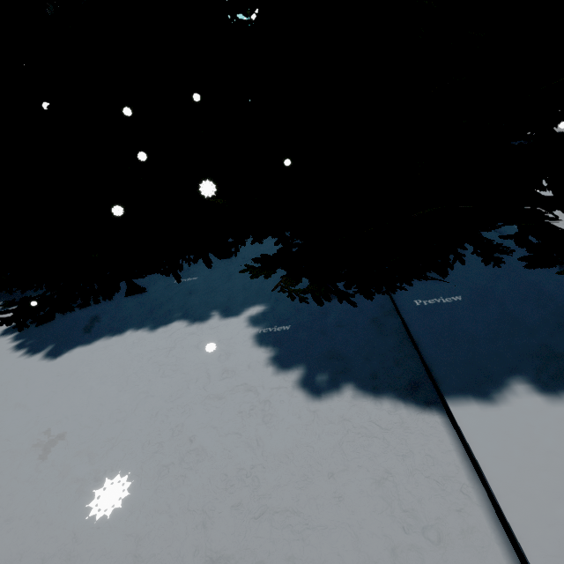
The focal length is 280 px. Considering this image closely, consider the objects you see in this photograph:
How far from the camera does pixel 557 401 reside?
2.54 metres

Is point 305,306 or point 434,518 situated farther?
point 305,306

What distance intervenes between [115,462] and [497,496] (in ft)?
11.7

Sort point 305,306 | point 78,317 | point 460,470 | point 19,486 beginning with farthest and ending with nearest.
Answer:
point 78,317
point 305,306
point 19,486
point 460,470

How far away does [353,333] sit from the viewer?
411 centimetres

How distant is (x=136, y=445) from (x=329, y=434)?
2.19 m

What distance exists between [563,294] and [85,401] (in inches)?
263

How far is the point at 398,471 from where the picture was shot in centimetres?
244

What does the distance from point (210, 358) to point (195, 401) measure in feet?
2.60

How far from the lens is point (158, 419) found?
349 cm

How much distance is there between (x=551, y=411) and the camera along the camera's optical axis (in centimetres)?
247

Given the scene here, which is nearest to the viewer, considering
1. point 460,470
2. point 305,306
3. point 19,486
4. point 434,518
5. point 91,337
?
point 434,518

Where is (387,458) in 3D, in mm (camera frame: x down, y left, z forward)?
(1595, -950, 2545)

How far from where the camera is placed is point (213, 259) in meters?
8.20

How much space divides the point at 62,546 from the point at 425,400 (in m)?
3.64

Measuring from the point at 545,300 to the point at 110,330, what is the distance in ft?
23.9

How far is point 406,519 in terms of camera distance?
2150mm

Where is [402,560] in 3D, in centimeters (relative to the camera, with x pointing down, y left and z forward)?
(194, -84, 196)

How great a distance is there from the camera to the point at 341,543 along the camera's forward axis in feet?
6.89

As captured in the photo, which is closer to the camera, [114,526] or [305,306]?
[114,526]

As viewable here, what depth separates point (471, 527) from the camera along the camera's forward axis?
79.8 inches

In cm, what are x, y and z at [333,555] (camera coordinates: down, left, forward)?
(199, -37, 205)

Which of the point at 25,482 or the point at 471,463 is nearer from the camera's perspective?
the point at 471,463
